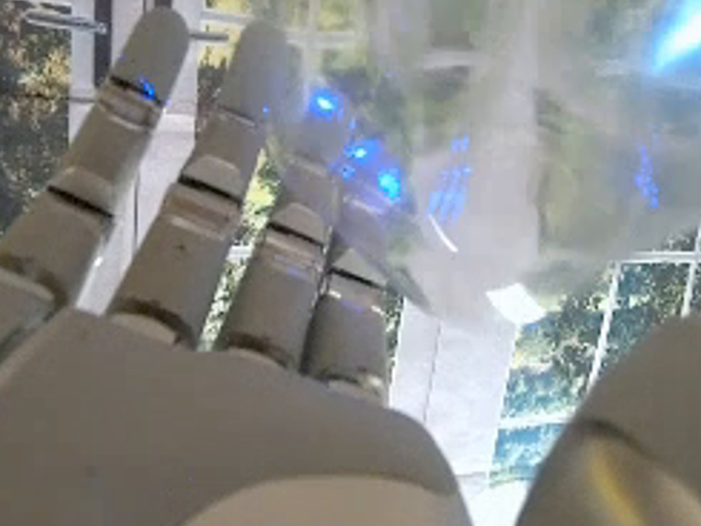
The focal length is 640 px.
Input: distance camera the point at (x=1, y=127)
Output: 49.6 cm from the camera.
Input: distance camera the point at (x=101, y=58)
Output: 50.3 cm from the camera.
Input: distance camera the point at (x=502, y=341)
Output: 74.2 cm from the camera.
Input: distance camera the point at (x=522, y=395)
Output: 77.9 cm from the camera.
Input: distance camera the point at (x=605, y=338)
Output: 79.6 cm from the camera.
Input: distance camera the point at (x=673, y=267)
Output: 79.5 cm from the camera.
